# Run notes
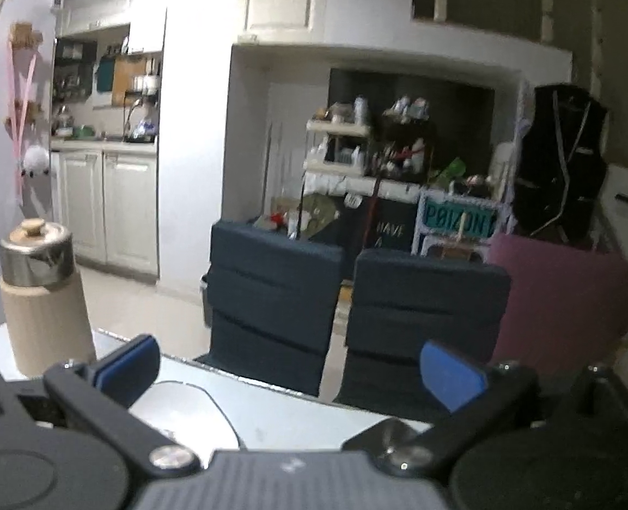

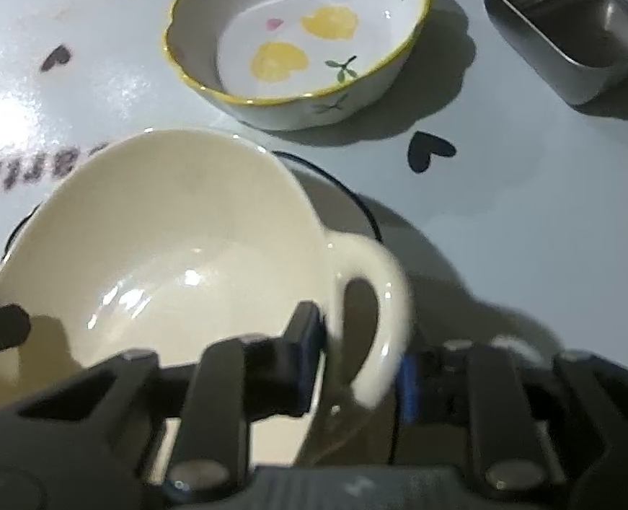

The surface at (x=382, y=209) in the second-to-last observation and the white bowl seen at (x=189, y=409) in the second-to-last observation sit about 5.2 ft from each other.
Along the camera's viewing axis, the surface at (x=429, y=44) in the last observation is 1.0 ft out.
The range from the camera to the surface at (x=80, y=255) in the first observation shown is 8.4 ft.
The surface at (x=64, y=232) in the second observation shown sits 0.7 ft from the camera.
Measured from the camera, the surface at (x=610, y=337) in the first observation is 5.3 ft away.
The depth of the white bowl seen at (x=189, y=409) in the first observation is 1.7 ft.
